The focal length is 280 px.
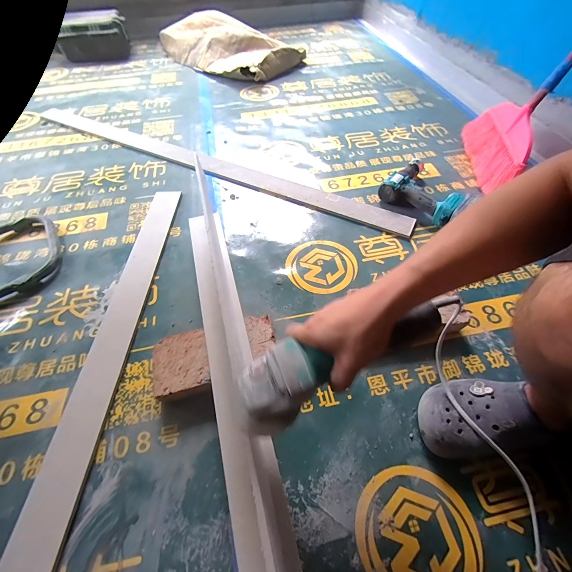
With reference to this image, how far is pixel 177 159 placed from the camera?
0.926 meters

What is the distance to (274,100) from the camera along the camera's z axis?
3.744ft

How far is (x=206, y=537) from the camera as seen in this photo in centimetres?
39.8

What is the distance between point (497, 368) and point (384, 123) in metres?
0.910

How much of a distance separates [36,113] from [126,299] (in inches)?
42.43

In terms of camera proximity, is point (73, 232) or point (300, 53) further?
point (300, 53)

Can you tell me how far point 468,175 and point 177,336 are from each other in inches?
36.58

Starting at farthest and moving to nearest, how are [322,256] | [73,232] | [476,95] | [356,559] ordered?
[476,95] > [73,232] > [322,256] > [356,559]

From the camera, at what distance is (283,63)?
4.080ft

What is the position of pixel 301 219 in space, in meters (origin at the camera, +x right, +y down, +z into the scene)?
(0.043, -0.182, 0.763)

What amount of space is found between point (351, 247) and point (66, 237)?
2.441 feet

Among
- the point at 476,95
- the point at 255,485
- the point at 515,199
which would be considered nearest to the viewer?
the point at 515,199

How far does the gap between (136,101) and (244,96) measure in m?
0.448

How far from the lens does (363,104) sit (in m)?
1.097

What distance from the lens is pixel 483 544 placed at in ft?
1.259

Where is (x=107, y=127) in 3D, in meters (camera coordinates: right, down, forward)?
(-0.672, -0.598, 1.050)

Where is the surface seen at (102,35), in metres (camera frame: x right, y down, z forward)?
(-0.875, -1.195, 1.330)

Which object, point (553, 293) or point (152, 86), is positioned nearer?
point (553, 293)

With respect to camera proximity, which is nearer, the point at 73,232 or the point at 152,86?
the point at 73,232

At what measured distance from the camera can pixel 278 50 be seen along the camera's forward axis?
122.0 centimetres

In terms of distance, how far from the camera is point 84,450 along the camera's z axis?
0.485m

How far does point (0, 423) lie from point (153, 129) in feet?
3.260

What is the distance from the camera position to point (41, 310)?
61.3cm
